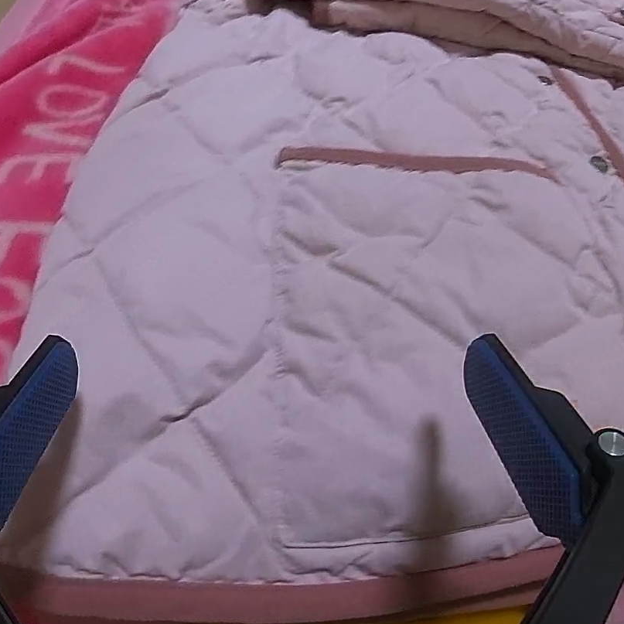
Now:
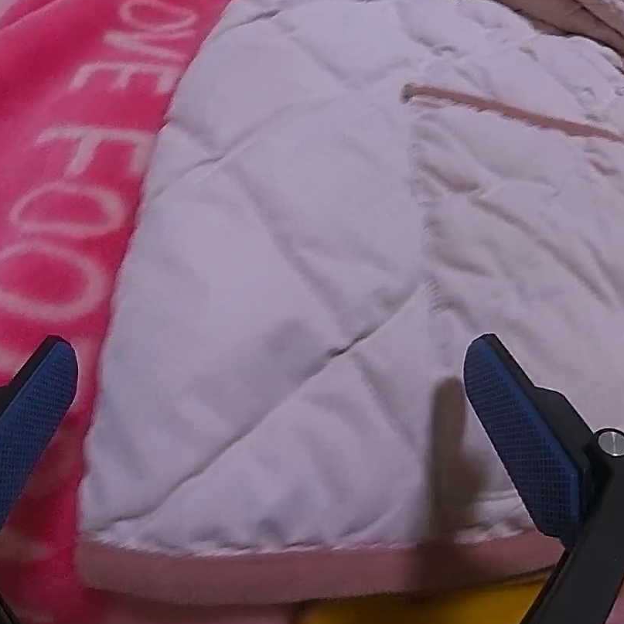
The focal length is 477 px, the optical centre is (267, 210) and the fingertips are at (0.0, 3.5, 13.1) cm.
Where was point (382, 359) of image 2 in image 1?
[215, 423]
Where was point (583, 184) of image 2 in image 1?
[461, 227]
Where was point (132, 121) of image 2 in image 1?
[42, 213]
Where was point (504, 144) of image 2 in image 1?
[369, 200]
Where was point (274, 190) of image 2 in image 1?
[127, 279]
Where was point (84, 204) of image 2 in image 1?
[1, 293]
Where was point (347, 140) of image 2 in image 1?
[204, 222]
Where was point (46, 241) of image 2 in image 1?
out of view
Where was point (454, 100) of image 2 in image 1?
[326, 160]
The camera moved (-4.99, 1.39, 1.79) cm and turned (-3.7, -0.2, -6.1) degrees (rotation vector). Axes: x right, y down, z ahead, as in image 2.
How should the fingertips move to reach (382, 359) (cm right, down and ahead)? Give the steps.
In image 1: (215, 423)
Lens distortion: significant, but it mostly cancels in the depth
Corrected for the turn = (215, 423) rotated by (3.7, 0.2, 6.1) degrees = (198, 381)
Parallax in x = 198 − 382 = -184 px
Pixels from centre = 198 − 267 = -69 px
Depth = (focal length × move right − pixels from centre × move ahead) / parallax = (477 × (-4.99) − (-69) × 1.79) / (-184) = (-2380.23 − (-123.51)) / (-184) = -2256.72 / (-184) = 12.3 cm
Right of the camera ≈ 3.1 cm
Down from the camera ≈ 4.0 cm
Offset = (right, down, depth) − fingertips = (3.1, 4.0, 12.3) − (0.0, 3.5, 13.1) = (3.1, 0.5, -0.8) cm
Between the fingers? maybe
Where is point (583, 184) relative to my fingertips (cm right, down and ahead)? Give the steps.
In image 1: (461, 227)
Lens distortion: too large to triangulate
Estimated depth ≈ 16.2 cm
Right of the camera ≈ 12.8 cm
Down from the camera ≈ -1.1 cm
Offset = (right, down, depth) − fingertips = (12.8, -1.1, 16.2) − (0.0, 3.5, 13.1) = (12.8, -4.6, 3.1) cm
Between the fingers? no
